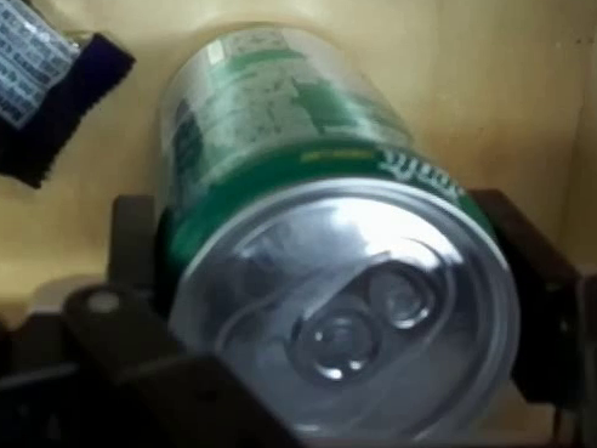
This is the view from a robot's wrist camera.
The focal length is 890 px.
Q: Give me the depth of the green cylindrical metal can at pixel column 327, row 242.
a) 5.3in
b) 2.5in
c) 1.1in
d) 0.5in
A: a) 5.3in
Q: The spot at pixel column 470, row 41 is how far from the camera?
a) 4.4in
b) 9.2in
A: b) 9.2in
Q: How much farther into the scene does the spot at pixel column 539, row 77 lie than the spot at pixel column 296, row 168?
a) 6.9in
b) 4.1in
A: b) 4.1in
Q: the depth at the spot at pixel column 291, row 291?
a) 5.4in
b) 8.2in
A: a) 5.4in
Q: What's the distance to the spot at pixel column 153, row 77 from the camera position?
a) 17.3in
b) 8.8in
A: b) 8.8in
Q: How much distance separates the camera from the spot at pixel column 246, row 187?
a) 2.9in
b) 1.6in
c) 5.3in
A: c) 5.3in
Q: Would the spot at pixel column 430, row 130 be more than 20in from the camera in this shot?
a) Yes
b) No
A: b) No
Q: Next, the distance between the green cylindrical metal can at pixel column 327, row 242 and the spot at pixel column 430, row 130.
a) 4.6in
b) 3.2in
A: a) 4.6in
